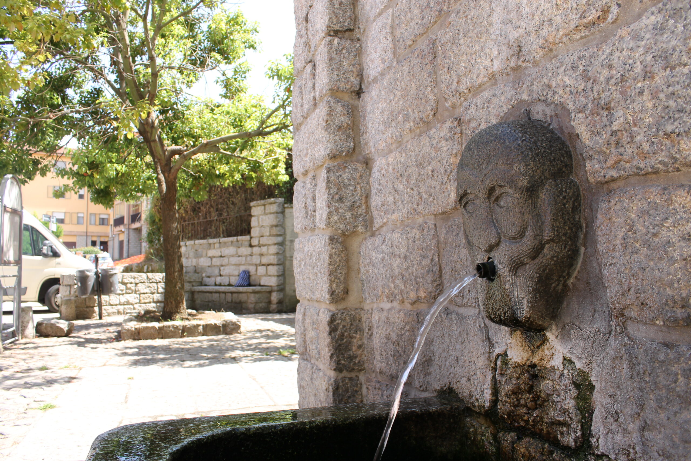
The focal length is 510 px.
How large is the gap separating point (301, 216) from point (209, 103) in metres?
7.27

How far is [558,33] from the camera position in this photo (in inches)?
49.9

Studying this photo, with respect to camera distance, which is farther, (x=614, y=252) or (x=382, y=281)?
(x=382, y=281)

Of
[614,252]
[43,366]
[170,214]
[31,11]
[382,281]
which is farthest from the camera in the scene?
[170,214]

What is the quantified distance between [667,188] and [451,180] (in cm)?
79

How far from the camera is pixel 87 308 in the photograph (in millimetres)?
10016

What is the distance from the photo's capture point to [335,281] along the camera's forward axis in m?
2.43

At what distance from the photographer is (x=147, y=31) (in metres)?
7.37

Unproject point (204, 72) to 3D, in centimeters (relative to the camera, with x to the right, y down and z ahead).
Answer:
(-244, -274, 880)

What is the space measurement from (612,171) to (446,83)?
80cm

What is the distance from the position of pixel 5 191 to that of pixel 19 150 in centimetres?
307

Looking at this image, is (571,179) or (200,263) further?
(200,263)

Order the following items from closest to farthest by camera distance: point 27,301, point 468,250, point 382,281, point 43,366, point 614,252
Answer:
point 614,252 → point 468,250 → point 382,281 → point 43,366 → point 27,301

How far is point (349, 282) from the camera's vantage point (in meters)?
2.47

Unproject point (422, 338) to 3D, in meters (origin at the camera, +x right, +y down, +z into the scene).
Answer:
(0.26, 0.36, 1.69)

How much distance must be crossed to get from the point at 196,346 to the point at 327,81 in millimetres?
5600

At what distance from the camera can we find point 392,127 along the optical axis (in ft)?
7.13

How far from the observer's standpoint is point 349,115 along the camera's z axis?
2479mm

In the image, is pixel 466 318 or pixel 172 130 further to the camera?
pixel 172 130

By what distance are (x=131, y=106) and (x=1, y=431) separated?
494cm

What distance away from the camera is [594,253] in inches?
47.6

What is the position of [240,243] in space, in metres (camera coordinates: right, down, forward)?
(-2.52, 0.32, 12.16)

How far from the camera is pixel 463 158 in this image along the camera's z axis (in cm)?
142
